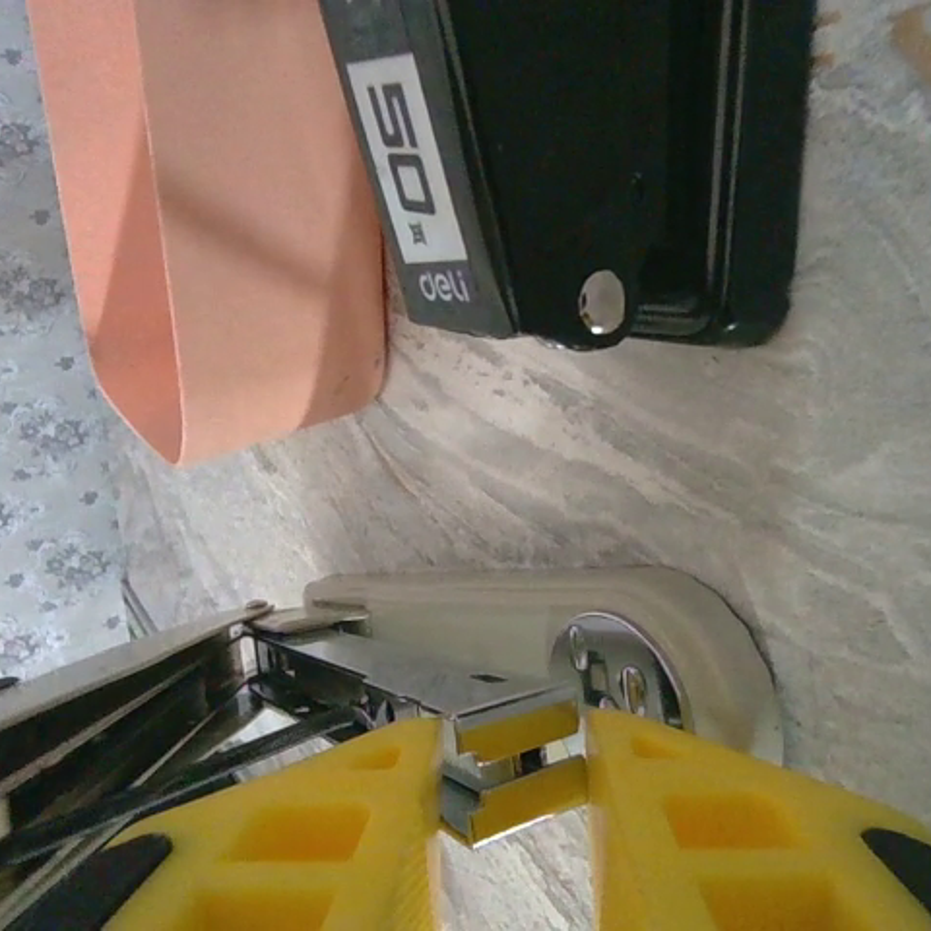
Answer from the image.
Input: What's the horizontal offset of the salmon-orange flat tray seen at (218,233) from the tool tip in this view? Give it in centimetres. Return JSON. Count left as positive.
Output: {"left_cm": 5.1}
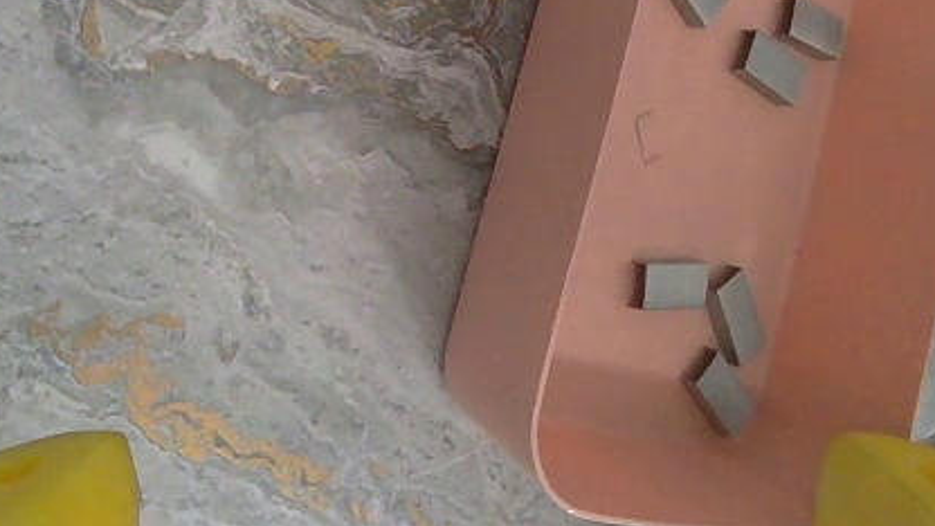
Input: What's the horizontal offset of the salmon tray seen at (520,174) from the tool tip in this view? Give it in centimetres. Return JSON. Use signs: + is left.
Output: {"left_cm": -1.0}
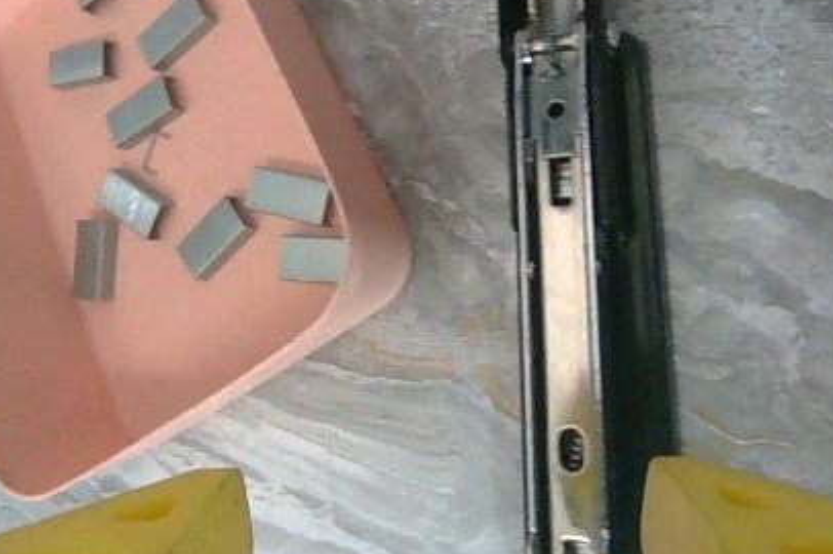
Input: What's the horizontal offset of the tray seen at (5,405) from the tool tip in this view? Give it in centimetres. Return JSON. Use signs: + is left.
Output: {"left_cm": 12.3}
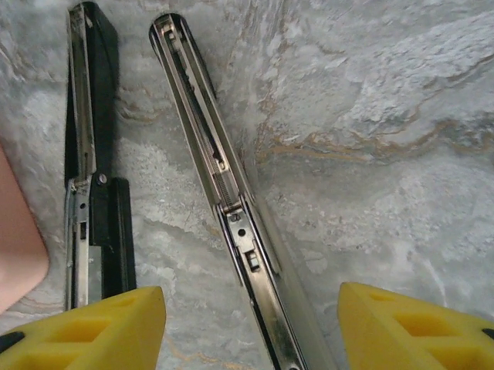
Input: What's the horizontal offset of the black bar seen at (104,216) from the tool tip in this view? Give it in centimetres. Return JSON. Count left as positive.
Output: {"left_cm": 8.9}
